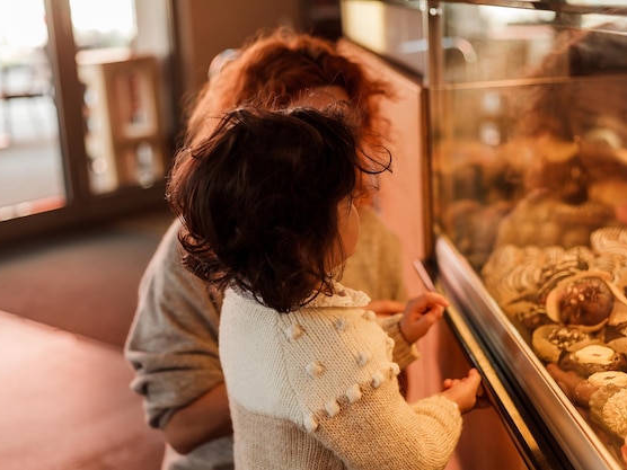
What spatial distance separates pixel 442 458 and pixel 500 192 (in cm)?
110

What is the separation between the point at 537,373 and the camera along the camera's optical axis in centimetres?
122

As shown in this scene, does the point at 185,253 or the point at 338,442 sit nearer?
the point at 338,442

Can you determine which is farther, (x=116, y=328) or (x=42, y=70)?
(x=42, y=70)

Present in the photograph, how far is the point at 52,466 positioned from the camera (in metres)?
2.75

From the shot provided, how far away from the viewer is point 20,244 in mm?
4836

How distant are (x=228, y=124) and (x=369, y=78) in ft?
2.09

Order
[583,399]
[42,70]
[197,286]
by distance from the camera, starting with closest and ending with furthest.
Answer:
1. [583,399]
2. [197,286]
3. [42,70]

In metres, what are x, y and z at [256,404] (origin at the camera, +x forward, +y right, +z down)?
(1.03, -0.07, 0.21)

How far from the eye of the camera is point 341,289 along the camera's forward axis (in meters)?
1.03

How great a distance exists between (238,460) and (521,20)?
100 cm

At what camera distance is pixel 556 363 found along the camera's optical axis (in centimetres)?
129

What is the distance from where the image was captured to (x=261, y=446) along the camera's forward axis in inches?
41.2

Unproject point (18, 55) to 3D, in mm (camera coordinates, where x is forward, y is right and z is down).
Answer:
(5247, -1838, -1118)

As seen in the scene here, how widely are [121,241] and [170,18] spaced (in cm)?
150

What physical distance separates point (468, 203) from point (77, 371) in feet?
6.51

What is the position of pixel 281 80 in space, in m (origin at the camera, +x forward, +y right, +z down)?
(1.41, -0.05, -0.26)

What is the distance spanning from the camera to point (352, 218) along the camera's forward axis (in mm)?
978

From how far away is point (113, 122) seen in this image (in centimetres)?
522

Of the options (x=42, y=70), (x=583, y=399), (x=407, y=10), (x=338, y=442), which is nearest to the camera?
(x=338, y=442)

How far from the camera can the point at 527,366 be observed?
126 cm

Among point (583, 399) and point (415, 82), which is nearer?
point (583, 399)

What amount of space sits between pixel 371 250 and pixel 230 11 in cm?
407
